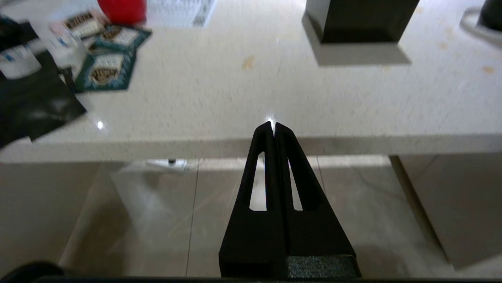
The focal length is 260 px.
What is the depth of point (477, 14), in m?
0.450
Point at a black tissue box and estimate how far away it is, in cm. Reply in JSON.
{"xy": [349, 21], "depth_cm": 37.9}
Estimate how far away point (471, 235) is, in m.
0.852
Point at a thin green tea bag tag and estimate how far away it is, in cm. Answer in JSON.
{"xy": [120, 38], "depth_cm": 38.3}
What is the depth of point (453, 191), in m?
0.899
